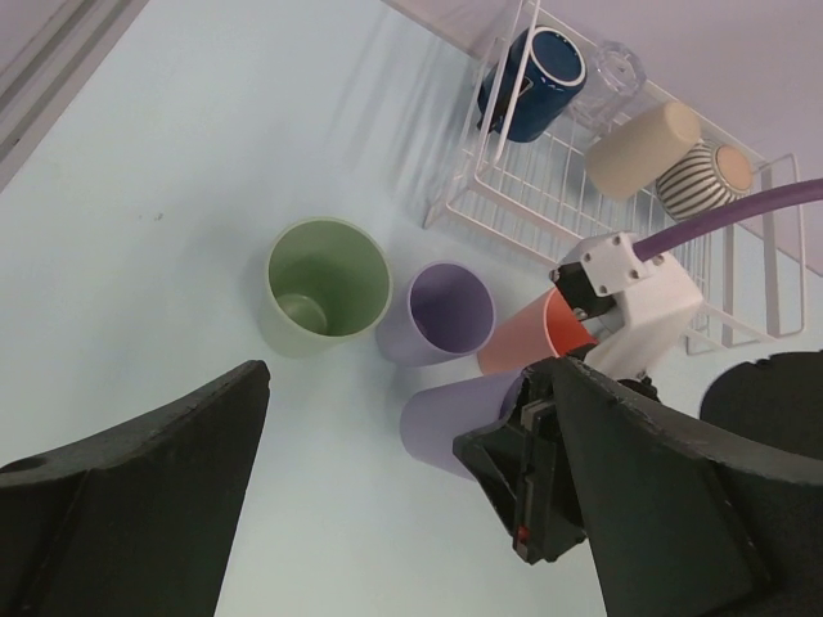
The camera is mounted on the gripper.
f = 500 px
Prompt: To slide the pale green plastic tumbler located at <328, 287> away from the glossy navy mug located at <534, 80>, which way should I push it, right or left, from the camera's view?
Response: Left.

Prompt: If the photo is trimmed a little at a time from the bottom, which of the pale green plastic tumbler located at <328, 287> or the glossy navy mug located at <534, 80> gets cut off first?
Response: The pale green plastic tumbler.

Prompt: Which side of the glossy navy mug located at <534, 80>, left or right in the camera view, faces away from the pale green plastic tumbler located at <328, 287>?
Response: Right.

